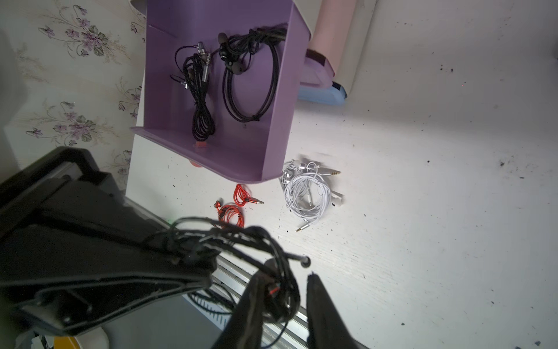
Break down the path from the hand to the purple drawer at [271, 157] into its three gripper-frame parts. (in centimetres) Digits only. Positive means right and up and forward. (-0.8, 2.6, 9.0)
